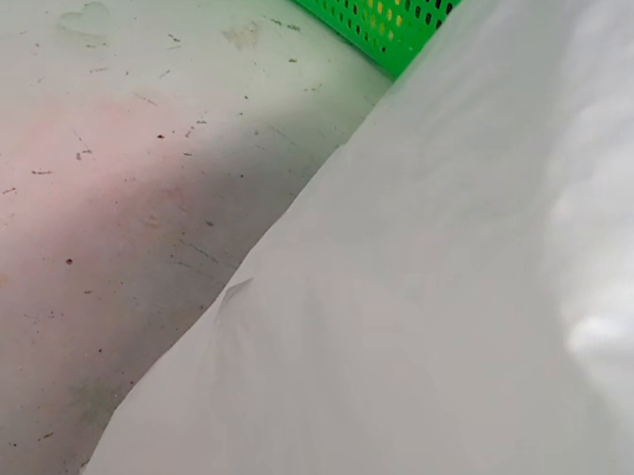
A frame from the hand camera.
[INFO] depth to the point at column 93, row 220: 31.8 cm.
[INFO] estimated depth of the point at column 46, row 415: 25.6 cm.
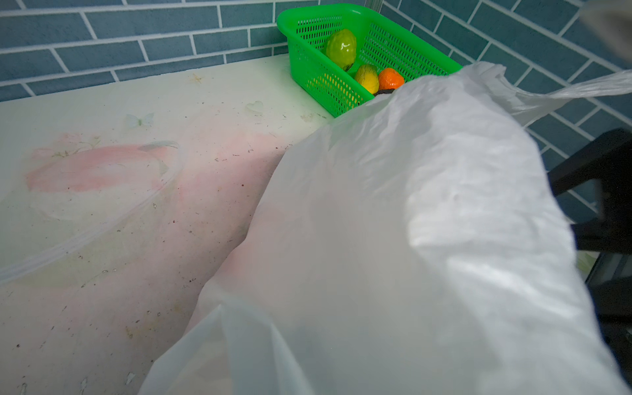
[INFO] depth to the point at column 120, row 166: 31.1 cm.
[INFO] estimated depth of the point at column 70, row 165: 30.0 cm.
